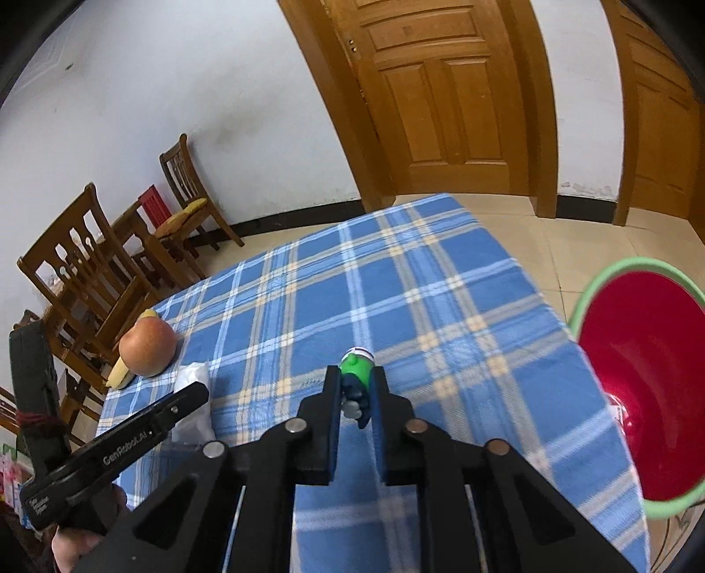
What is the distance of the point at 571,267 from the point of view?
0.795 meters

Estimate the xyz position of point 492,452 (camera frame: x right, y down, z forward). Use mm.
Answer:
(39, 41, 60)

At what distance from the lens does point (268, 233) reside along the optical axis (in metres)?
1.756

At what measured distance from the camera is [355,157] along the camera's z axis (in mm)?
1145

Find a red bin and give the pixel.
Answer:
(639,379)

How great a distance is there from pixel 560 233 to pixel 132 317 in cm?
183.5

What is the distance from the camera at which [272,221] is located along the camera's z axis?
1.680 m

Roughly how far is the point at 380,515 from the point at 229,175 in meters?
1.818

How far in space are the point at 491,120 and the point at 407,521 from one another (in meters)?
1.435

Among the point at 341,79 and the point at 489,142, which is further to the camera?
the point at 489,142

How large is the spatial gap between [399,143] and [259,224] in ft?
3.512

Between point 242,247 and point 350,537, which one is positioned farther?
point 242,247

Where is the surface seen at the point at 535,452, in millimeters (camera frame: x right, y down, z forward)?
(102, 81, 109)

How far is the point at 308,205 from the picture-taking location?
1488 mm

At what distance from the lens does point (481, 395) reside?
0.145 metres

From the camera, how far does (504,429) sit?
12.6cm

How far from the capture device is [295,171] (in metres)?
1.322
